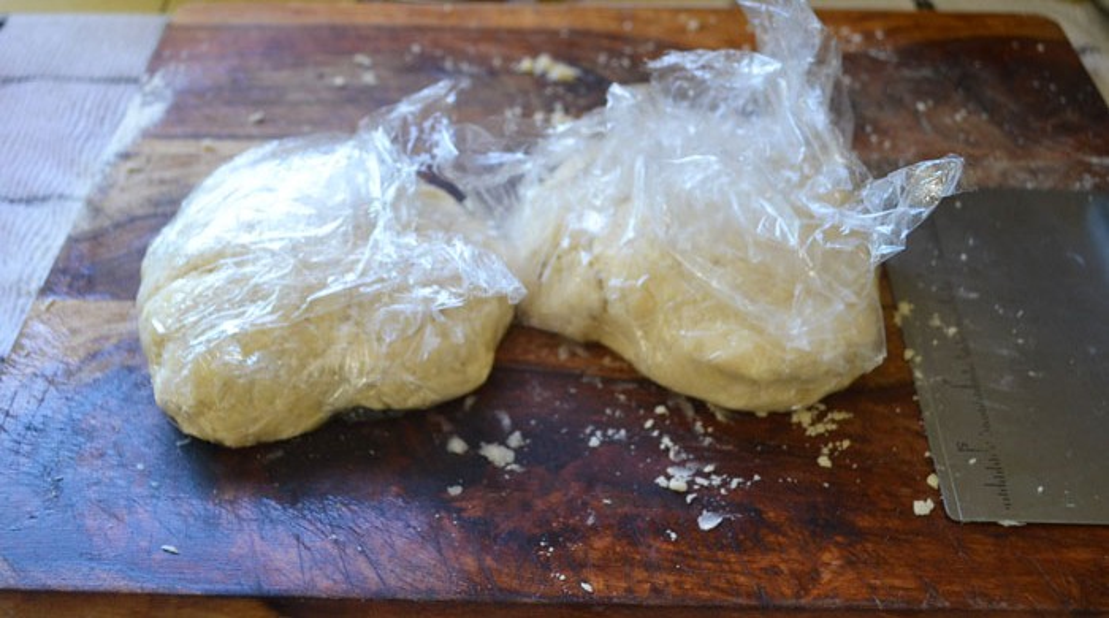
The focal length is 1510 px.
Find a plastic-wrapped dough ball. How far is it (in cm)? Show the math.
Location: (716, 232)
Edge pixels: (517, 200), (900, 247)
Size in pixels = sqrt((900 - 517)^2 + (247 - 200)^2) = 386 px
Actual size ≈ 13.5 cm
Depth = focal length * actual size / size in pixels = 1510 * 13.5 / 386 = 52.8 cm
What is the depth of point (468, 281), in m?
0.522
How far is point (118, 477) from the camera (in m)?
0.508
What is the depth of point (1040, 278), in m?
0.565
